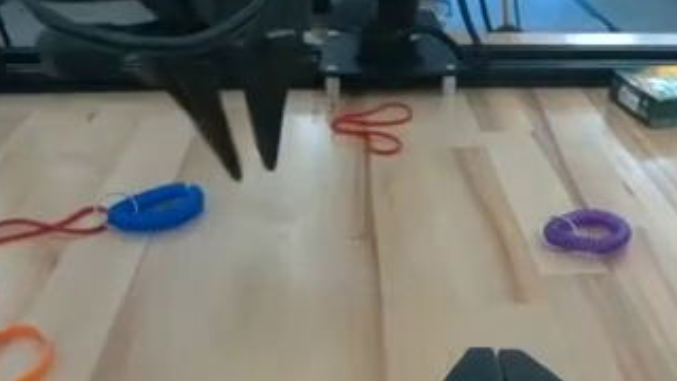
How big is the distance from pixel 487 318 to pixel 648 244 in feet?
0.44

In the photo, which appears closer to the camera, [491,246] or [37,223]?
[491,246]

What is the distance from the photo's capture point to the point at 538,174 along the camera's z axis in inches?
19.46

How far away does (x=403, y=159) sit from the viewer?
52.2cm

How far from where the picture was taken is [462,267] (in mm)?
395

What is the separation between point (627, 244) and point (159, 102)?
41.8 centimetres

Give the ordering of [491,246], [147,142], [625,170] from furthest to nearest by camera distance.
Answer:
[147,142] > [625,170] > [491,246]

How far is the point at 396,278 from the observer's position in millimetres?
390

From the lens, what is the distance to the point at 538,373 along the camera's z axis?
90 millimetres

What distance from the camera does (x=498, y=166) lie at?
0.51m

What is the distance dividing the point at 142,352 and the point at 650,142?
16.36 inches

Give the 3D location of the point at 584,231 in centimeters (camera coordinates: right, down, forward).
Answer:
(15.8, 2.6, 42.1)

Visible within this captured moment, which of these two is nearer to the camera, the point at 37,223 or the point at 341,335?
the point at 341,335

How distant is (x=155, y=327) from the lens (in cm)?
36.3

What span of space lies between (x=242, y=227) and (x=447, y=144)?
18.5 cm

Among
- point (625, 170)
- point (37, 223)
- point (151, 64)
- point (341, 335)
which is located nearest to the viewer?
point (341, 335)

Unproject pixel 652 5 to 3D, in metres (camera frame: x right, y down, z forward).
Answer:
(1.848, -1.095, 3.918)

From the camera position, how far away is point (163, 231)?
17.53 inches

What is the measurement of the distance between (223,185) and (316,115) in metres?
0.14

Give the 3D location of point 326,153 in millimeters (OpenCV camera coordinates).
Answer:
(-7, -27, 537)

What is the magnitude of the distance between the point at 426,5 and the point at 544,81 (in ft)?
0.44

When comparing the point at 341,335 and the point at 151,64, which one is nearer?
the point at 341,335

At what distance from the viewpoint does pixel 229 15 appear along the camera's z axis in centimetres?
36.2
